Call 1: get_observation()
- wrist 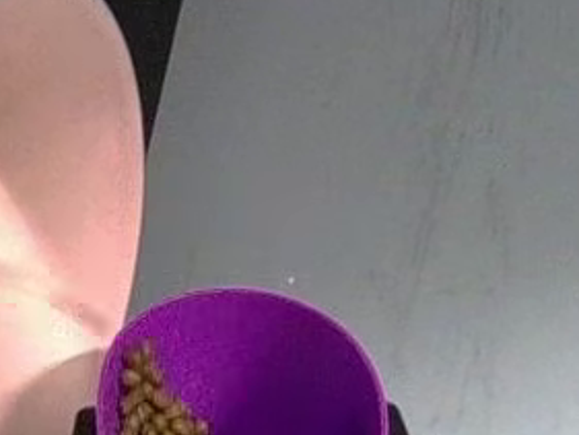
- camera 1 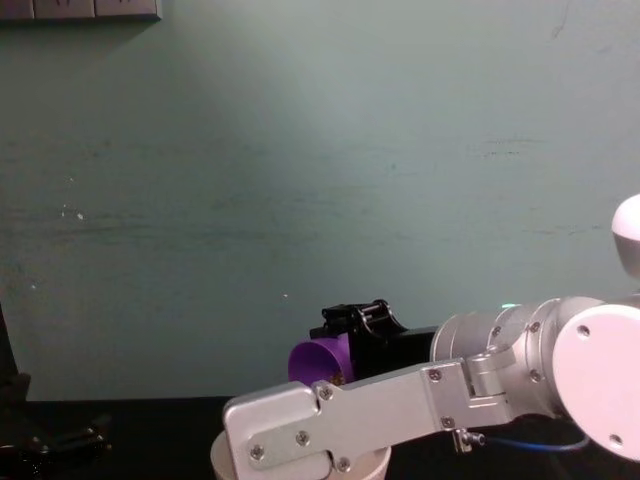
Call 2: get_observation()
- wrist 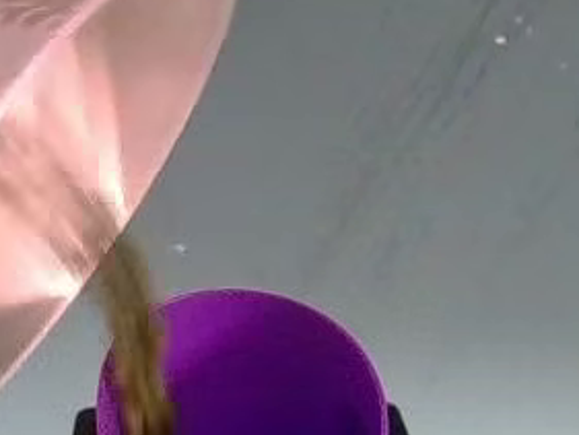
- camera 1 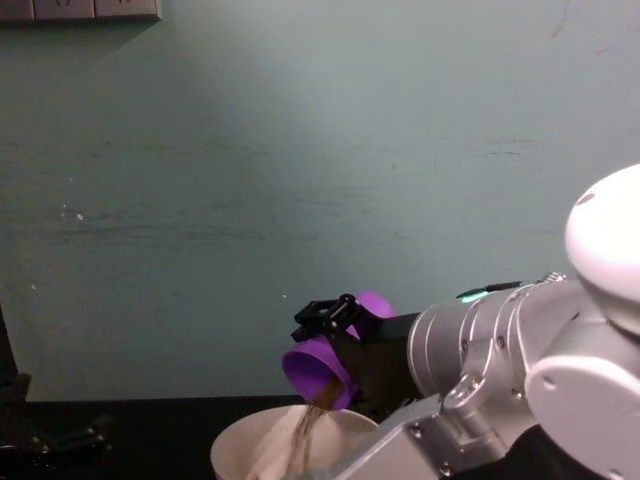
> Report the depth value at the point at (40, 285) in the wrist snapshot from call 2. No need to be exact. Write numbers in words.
twenty-two centimetres
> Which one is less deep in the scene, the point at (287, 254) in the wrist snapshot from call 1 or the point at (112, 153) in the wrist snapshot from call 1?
the point at (112, 153) in the wrist snapshot from call 1
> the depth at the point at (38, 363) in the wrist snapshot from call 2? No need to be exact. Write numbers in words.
seventy centimetres
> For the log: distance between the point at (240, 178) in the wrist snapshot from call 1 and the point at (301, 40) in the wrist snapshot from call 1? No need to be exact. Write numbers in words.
fourteen centimetres
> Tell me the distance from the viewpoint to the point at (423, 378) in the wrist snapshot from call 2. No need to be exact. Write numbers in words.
seventy-two centimetres
